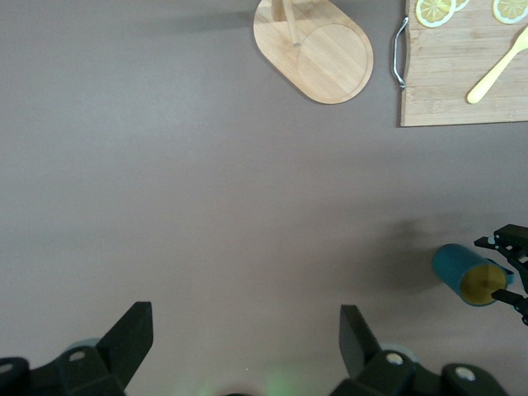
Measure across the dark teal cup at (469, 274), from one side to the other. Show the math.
Real size ≈ 7.7 cm
Edges: (458, 295), (480, 256)
Apparent size = √((480 − 458)² + (295 − 256)²) = 45 px
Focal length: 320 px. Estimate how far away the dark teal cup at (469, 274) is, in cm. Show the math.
Depth = focal length × real size / apparent size = 320 × 7.7 / 45 = 54.8 cm
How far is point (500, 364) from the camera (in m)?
0.671
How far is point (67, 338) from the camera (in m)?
0.656
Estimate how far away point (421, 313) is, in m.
0.645
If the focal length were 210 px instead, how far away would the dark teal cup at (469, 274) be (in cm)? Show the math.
Depth = focal length × real size / apparent size = 210 × 7.7 / 45 = 35.9 cm
